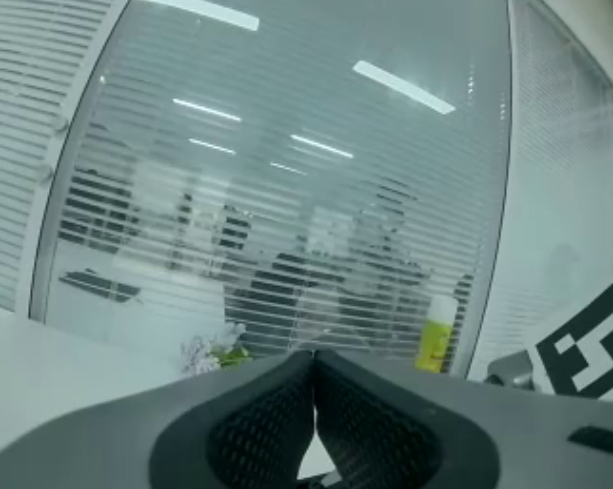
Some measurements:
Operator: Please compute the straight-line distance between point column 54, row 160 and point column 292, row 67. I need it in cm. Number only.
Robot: 50.7
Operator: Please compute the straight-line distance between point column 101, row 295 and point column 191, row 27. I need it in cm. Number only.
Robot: 56.3
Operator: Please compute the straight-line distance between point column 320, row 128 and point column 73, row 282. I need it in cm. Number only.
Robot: 57.8
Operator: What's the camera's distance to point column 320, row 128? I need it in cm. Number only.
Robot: 56.8
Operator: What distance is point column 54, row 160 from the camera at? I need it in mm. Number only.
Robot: 411
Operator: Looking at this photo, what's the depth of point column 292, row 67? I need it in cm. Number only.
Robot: 53.9
